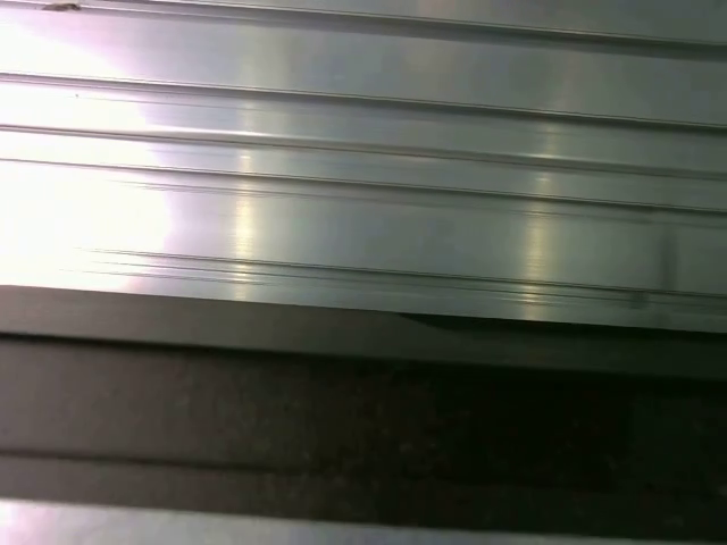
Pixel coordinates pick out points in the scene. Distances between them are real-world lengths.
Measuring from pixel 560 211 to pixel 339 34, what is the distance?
0.441 ft

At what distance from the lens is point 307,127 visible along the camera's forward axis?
0.21 metres

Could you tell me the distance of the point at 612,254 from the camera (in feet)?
0.73

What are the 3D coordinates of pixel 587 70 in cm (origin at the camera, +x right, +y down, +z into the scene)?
(10.5, -9.7, 20.7)

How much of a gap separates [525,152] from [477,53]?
5.1 cm

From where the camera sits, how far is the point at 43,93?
20.8 cm

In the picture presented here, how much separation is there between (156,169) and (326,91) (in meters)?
0.09

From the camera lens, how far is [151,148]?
0.691ft

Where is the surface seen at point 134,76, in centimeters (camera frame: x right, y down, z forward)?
(-10.7, -9.4, 20.7)

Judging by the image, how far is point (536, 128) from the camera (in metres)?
0.21

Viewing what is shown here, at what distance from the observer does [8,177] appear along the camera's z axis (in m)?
0.22

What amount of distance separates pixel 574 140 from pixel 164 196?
0.20m

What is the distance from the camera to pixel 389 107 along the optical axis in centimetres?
20.8

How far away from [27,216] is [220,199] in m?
0.10

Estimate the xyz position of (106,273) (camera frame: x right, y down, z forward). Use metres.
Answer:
(-0.130, -0.003, 0.226)

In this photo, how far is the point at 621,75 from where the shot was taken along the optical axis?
207 mm

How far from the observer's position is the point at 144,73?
0.21 meters

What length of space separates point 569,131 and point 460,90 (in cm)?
5.5
